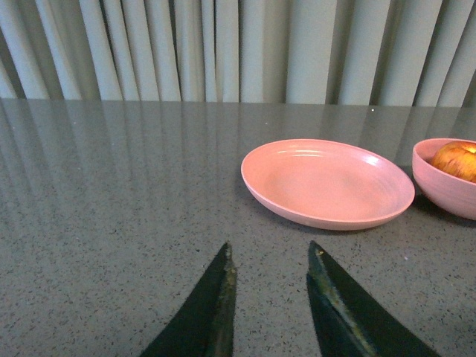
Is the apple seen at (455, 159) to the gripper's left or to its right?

Confirmed: right.

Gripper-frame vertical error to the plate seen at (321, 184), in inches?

The gripper should go 4.5 in down.

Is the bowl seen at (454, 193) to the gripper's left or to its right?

Confirmed: right.

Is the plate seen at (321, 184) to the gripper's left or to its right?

Confirmed: right.

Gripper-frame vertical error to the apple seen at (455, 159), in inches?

You'd move 2.6 in down.

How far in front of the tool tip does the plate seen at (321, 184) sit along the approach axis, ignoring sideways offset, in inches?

Still 9.4 in.

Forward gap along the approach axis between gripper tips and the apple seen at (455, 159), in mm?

208 mm.

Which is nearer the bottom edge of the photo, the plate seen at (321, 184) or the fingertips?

The fingertips are closer to the bottom edge than the plate seen at (321, 184).

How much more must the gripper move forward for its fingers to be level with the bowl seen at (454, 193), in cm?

Approximately 16.5 cm.

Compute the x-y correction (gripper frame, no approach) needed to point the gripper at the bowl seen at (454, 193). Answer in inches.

It's 8.0 in right and 3.3 in down in the gripper's frame.

